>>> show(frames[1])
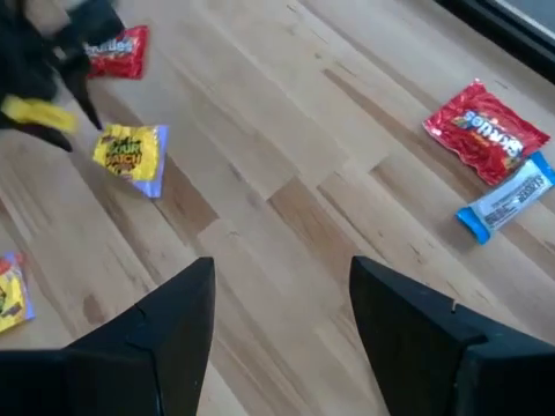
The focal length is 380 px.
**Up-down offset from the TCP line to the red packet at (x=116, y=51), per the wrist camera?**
7 centimeters up

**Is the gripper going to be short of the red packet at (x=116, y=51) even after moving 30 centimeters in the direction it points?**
yes

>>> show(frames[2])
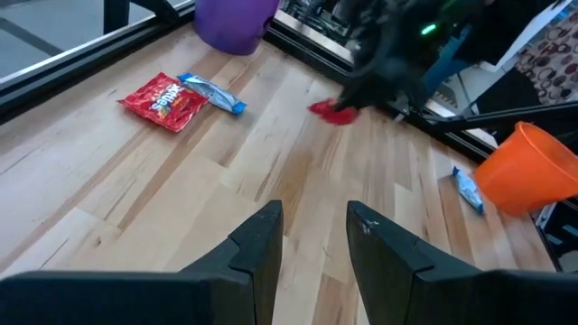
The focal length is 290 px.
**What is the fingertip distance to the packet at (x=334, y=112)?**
28 centimeters

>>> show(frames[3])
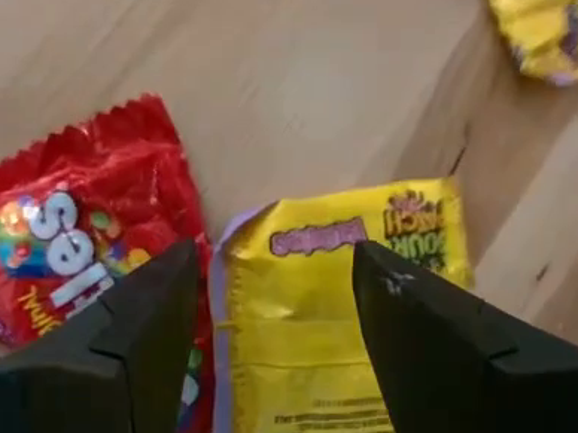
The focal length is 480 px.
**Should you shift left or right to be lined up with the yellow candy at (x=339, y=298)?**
right

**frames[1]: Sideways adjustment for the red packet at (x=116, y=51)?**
17 centimeters left

